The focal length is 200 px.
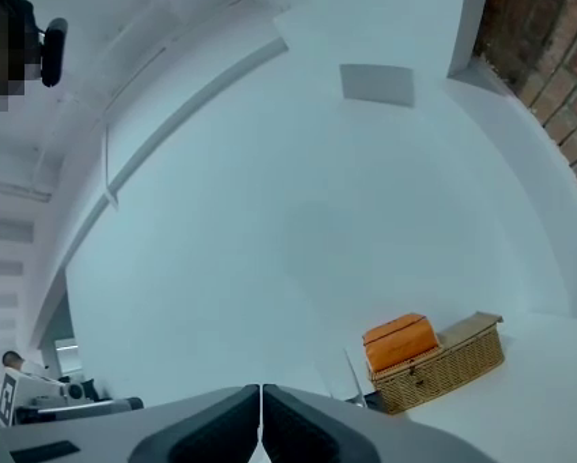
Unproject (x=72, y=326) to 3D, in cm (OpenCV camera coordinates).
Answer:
(-168.4, 64.4, 97.6)

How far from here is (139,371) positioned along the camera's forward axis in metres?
0.67

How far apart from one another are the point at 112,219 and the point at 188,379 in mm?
1019

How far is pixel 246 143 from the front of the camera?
0.77 m

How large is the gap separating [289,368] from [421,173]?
0.68 metres

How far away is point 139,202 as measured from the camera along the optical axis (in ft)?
3.01

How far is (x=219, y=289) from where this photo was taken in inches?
25.43

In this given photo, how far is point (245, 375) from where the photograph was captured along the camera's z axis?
538 millimetres

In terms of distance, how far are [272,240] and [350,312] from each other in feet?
1.01

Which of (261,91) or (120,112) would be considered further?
(120,112)

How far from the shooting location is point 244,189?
2.350ft

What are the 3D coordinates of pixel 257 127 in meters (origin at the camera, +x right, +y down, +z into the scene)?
(-0.109, -0.404, 0.775)

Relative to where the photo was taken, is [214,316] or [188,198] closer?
[214,316]

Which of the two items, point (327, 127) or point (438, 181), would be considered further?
point (327, 127)

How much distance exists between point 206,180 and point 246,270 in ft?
1.36

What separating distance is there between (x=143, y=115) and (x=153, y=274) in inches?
39.26

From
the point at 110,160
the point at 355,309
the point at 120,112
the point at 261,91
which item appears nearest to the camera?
the point at 355,309

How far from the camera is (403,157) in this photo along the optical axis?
0.58 meters

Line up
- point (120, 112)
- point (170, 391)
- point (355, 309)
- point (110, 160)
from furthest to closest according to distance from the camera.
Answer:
point (120, 112) → point (110, 160) → point (170, 391) → point (355, 309)

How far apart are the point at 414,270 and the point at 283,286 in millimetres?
361

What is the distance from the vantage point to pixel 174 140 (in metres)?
0.94

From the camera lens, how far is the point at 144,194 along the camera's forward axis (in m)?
0.92

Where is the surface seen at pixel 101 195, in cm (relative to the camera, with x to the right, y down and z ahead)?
(-114.1, -29.0, 100.5)
